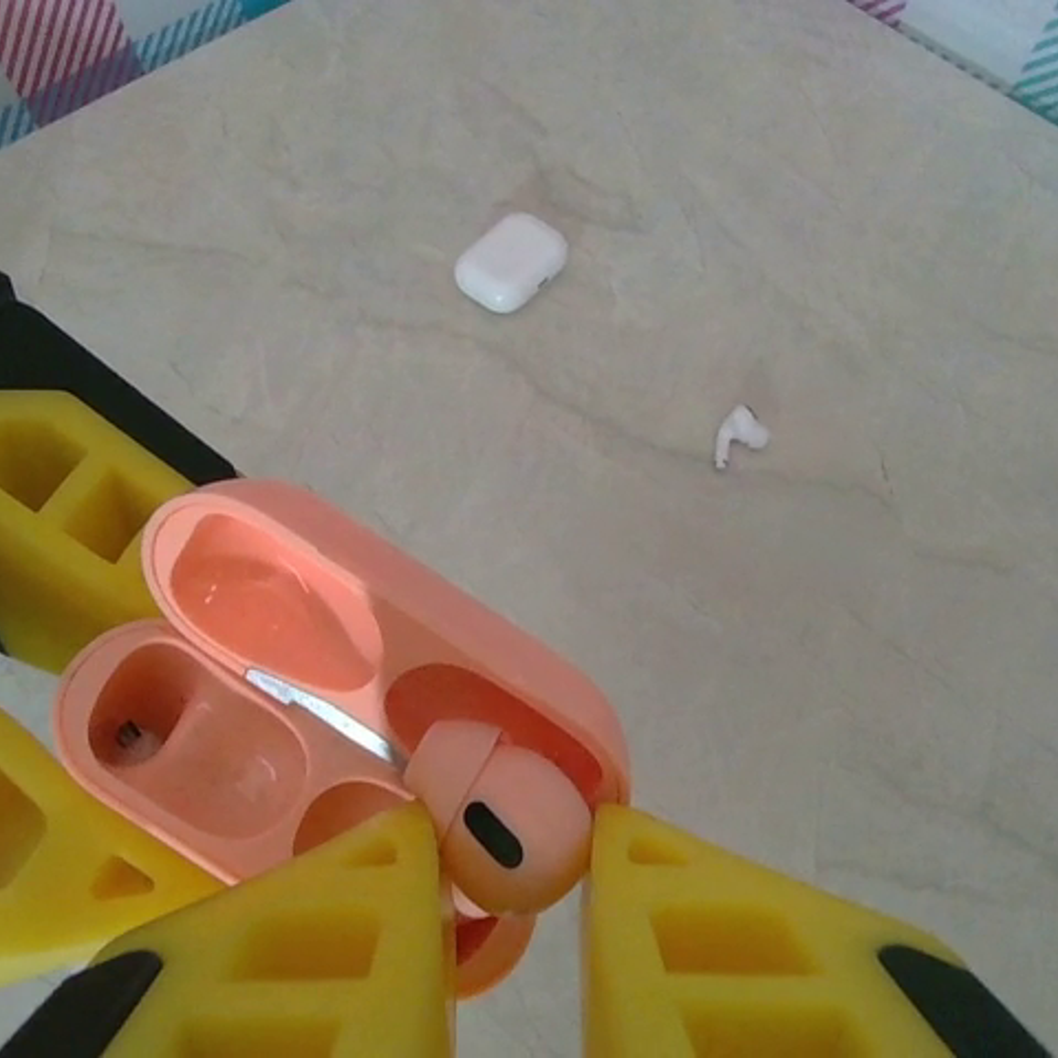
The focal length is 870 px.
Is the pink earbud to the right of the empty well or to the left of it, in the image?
right
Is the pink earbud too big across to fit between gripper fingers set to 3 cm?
no
